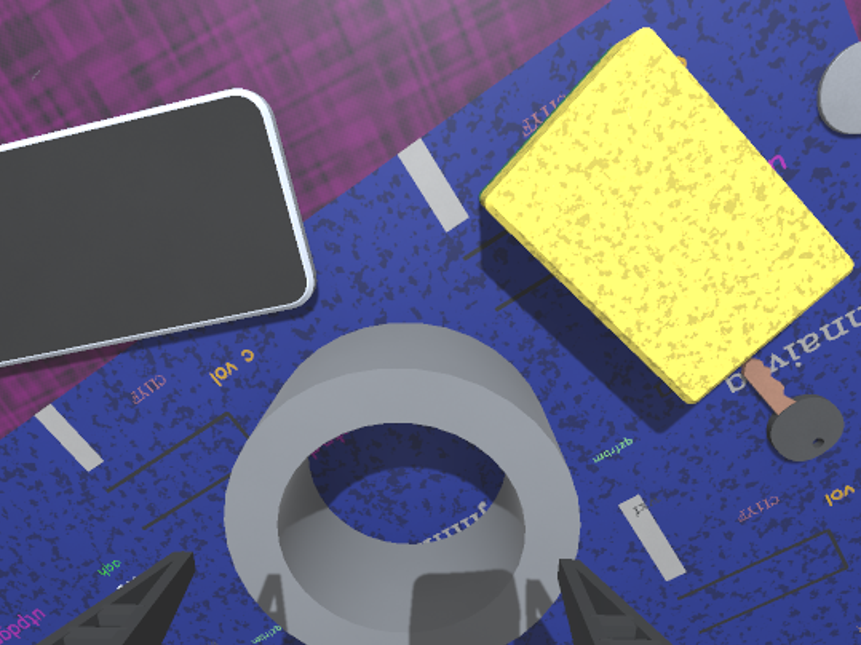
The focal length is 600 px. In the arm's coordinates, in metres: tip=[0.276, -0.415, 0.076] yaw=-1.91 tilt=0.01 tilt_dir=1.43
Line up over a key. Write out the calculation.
Key: pixel (794, 417)
Going straight down, the gripper lands at: (401, 383)
Gap right in the image ≈ 0.140 m
Gap up in the image ≈ -0.010 m
Image right, in the arm's axes = (cos(yaw), sin(yaw)) = (cos(-1.91), sin(-1.91)) = (-0.333, -0.943)
Image up, in the arm's axes = (-sin(yaw), cos(yaw)) = (0.943, -0.333)
Move = gap right × image right + gap up × image up = 0.140 × (-0.333, -0.943) + (-0.010) × (0.943, -0.333) = (-0.056, -0.129) m
Target = tip + move = (0.276, -0.415) + (-0.056, -0.129) = (0.220, -0.544) m
Distance to move = √((-0.056)² + (-0.129)²) = 0.141 m
Already lined up (within 0.02 m)? 0.141 ≥ 0.02, so no
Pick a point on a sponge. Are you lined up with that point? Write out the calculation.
Sponge: pixel (665, 219)
Going straight down, the gripper lands at: (401, 383)
Gap right in the image ≈ 0.075 m
Gap up in the image ≈ 0.060 m
Image right, in the arm's axes = (cos(yaw), sin(yaw)) = (cos(-1.91), sin(-1.91)) = (-0.333, -0.943)
Image up, in the arm's axes = (-sin(yaw), cos(yaw)) = (0.943, -0.333)
Move = gap right × image right + gap up × image up = 0.075 × (-0.333, -0.943) + 0.060 × (0.943, -0.333) = (0.032, -0.091) m
Target = tip + move = (0.276, -0.415) + (0.032, -0.091) = (0.308, -0.506) m
Distance to move = √(0.032² + (-0.091)²) = 0.096 m
Lined up (within 0.02 m)? 0.096 ≥ 0.02, so no
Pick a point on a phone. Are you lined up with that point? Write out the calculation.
Phone: pixel (104, 233)
Going straight down, the gripper lands at: (401, 383)
Gap right in the image ≈ -0.095 m
Gap up in the image ≈ 0.053 m
Image right, in the arm's axes = (cos(yaw), sin(yaw)) = (cos(-1.91), sin(-1.91)) = (-0.333, -0.943)
Image up, in the arm's axes = (-sin(yaw), cos(yaw)) = (0.943, -0.333)
Move = gap right × image right + gap up × image up = -0.095 × (-0.333, -0.943) + 0.053 × (0.943, -0.333) = (0.082, 0.072) m
Target = tip + move = (0.276, -0.415) + (0.082, 0.072) = (0.358, -0.343) m
Distance to move = √(0.082² + 0.072²) = 0.109 m
Lined up (within 0.02 m)? 0.109 ≥ 0.02, so no
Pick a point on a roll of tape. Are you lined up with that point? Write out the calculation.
Roll of tape: pixel (393, 581)
Going straight down, the gripper lands at: (401, 383)
Gap right in the image ≈ -0.002 m
Gap up in the image ≈ -0.070 m
Image right, in the arm's axes = (cos(yaw), sin(yaw)) = (cos(-1.91), sin(-1.91)) = (-0.333, -0.943)
Image up, in the arm's axes = (-sin(yaw), cos(yaw)) = (0.943, -0.333)
Move = gap right × image right + gap up × image up = -0.002 × (-0.333, -0.943) + (-0.070) × (0.943, -0.333) = (-0.065, 0.025) m
Target = tip + move = (0.276, -0.415) + (-0.065, 0.025) = (0.211, -0.390) m
Distance to move = √((-0.065)² + 0.025²) = 0.070 m
Lined up (within 0.02 m)? 0.070 ≥ 0.02, so no
